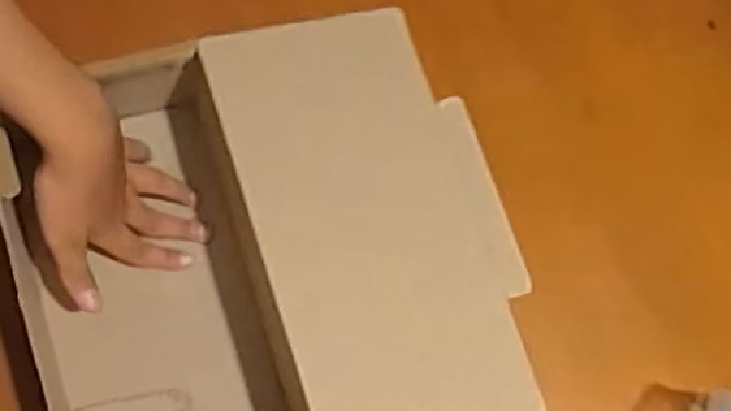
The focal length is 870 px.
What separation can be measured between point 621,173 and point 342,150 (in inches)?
8.87

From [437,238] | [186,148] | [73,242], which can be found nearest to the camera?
[73,242]

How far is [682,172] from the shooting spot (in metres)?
0.660

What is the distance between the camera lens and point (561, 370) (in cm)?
61.7

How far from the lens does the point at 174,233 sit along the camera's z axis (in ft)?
1.875

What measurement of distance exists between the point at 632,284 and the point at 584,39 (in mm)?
184

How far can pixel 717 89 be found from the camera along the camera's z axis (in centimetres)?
68.7

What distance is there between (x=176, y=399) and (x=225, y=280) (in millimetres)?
86

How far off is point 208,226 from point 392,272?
13.3 centimetres

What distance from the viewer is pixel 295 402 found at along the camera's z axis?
0.489 m

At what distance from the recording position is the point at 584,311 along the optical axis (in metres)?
0.631

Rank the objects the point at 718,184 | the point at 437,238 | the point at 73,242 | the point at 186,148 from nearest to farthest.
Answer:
the point at 73,242
the point at 437,238
the point at 186,148
the point at 718,184

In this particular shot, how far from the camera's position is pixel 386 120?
54.6 cm

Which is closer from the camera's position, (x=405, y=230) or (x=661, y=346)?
(x=405, y=230)

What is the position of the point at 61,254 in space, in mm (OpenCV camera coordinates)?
(-176, 28, 486)

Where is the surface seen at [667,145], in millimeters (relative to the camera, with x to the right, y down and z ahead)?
(211, -42, 667)

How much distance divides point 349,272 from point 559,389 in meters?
0.185

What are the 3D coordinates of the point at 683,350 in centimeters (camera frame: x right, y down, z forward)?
(21.1, 9.9, 62.7)

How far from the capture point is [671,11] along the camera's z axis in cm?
69.9

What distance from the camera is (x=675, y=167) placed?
2.170 ft

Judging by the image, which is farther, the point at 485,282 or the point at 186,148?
the point at 186,148

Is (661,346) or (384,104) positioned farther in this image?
(661,346)

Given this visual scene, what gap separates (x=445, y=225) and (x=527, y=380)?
0.333 ft
